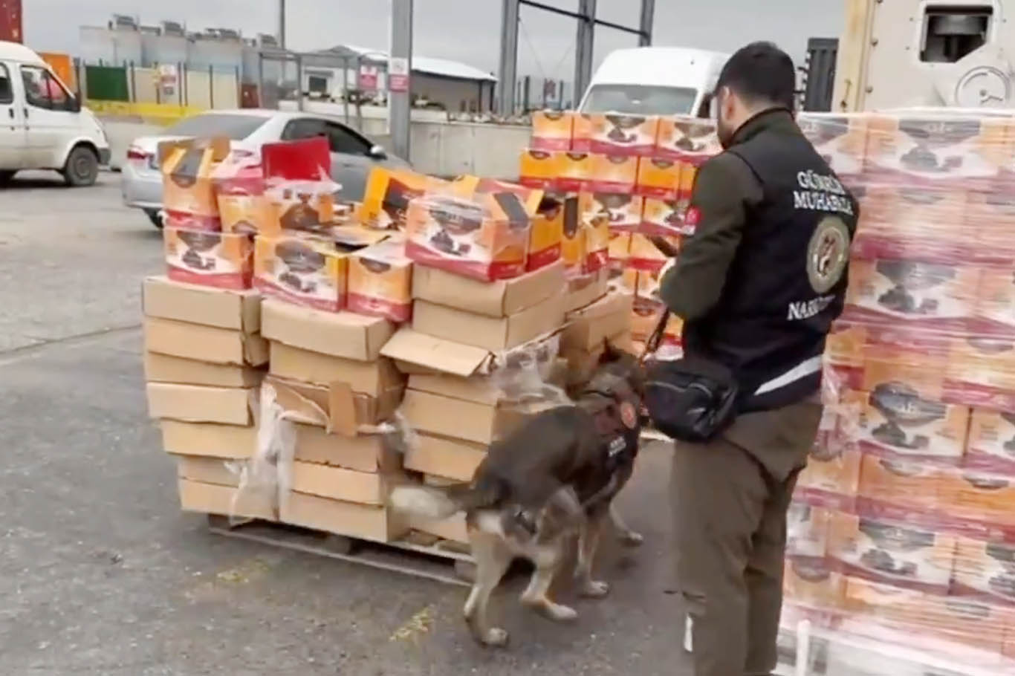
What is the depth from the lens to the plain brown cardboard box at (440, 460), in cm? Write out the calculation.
Opposite edges: (406, 450), (479, 465)
Physical span across the line of sight ≈ 27.8 cm
Span in the image = sqrt((479 - 406)^2 + (465 - 450)^2) = 75 px
Focal length ≈ 1090 px
Depth = focal length * physical span / span in the image = 1090 * 27.8 / 75 = 404.0 cm
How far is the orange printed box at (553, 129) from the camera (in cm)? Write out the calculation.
Opposite edges: (530, 131), (572, 131)
Physical span across the line of sight ≈ 26.3 cm
Span in the image = 572 - 530 = 42 px
Depth = focal length * physical span / span in the image = 1090 * 26.3 / 42 = 682.5 cm
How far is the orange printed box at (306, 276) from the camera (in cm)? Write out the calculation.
Opposite edges: (253, 272), (347, 272)
Physical span across the line of sight ≈ 35.6 cm
Span in the image = 347 - 253 = 94 px
Depth = focal length * physical span / span in the image = 1090 * 35.6 / 94 = 412.8 cm
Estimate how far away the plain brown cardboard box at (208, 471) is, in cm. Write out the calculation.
Opposite edges: (176, 467), (240, 474)
Physical span across the line of sight ≈ 25.5 cm
Span in the image = sqrt((240 - 176)^2 + (474 - 467)^2) = 64 px
Depth = focal length * physical span / span in the image = 1090 * 25.5 / 64 = 434.3 cm
